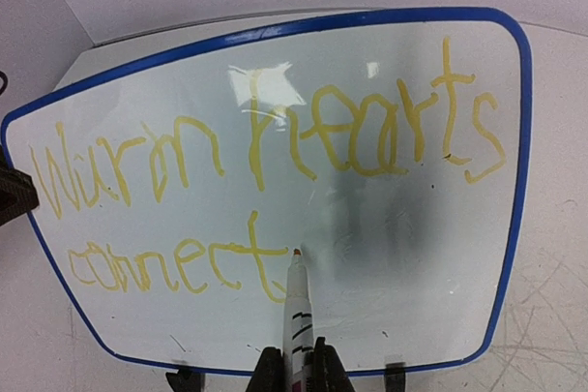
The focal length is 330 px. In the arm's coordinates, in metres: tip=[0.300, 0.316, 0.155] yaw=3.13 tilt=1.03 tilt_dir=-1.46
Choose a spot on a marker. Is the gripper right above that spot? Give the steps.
Marker: at (296, 310)
Going straight down, the gripper lands at: (338, 367)
Gap right in the picture ≈ -0.003 m
Gap up in the picture ≈ 0.018 m
Picture right, in the arm's axes = (cos(yaw), sin(yaw)) = (cos(3.13), sin(3.13)) = (-1.000, 0.012)
Picture up, in the arm's axes = (-sin(yaw), cos(yaw)) = (-0.012, -1.000)
Move = gap right · picture right + gap up · picture up = -0.003 · (-1.000, 0.012) + 0.018 · (-0.012, -1.000) = (0.003, -0.018) m
New position = tip + move = (0.300, 0.316) + (0.003, -0.018) = (0.303, 0.298) m
Length of the move = √(0.003² + (-0.018)²) = 0.018 m
Lined up (within 0.02 m)? 0.018 < 0.02, so yes
